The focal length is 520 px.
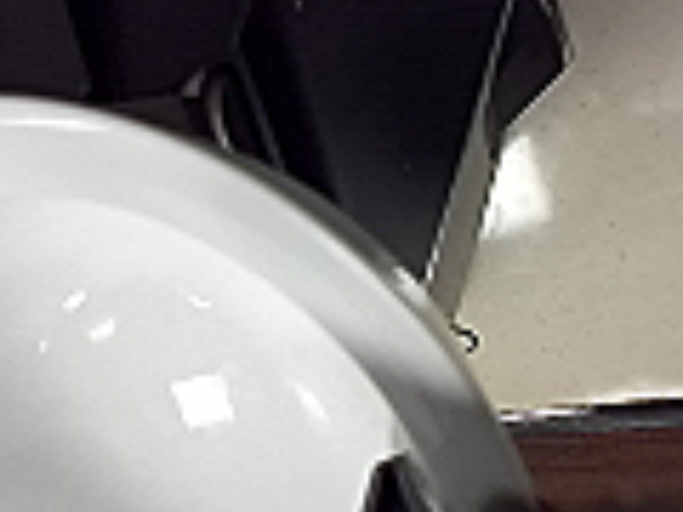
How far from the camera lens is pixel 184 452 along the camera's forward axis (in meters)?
0.15

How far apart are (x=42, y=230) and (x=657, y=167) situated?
0.70 meters

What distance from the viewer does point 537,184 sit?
69.4 centimetres

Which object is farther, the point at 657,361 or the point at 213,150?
the point at 657,361

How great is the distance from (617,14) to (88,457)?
701 millimetres

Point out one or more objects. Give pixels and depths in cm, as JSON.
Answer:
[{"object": "pale bowl", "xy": [93, 361], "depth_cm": 15.1}]

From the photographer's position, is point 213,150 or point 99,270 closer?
point 213,150

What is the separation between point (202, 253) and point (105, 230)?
2.5 centimetres

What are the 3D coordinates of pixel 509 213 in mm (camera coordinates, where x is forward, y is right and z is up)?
(717, 236, 60)

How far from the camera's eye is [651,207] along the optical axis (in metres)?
0.65

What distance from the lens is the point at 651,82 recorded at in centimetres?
61.5

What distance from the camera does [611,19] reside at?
61.0cm

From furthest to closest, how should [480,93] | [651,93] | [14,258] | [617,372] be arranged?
[617,372], [651,93], [480,93], [14,258]

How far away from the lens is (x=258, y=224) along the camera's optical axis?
10.2 centimetres

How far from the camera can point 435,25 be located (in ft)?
1.28

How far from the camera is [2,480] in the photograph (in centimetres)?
15.5

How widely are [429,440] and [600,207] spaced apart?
663 mm

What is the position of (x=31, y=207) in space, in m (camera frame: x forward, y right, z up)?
(0.126, -0.075, 0.012)
